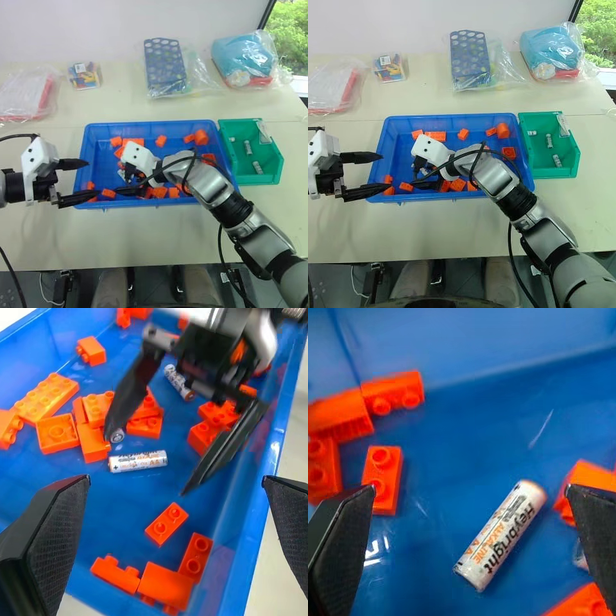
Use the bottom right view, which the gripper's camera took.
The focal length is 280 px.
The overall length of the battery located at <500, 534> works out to 5 cm.
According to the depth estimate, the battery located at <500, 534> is 12 cm from the camera.
